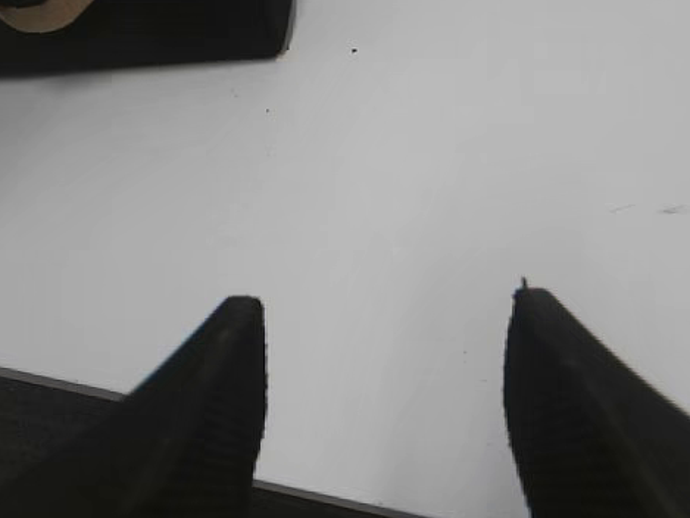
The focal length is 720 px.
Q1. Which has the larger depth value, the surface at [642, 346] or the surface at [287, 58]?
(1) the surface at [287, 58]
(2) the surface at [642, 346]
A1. 1

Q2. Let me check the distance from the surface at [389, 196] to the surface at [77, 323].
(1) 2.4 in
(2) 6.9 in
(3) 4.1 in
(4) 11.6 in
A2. 2

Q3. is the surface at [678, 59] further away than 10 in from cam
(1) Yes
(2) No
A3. 1

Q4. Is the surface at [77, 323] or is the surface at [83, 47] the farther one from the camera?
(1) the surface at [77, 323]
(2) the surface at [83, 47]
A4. 2

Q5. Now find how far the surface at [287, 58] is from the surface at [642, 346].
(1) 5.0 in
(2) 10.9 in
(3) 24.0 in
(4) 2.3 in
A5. 2

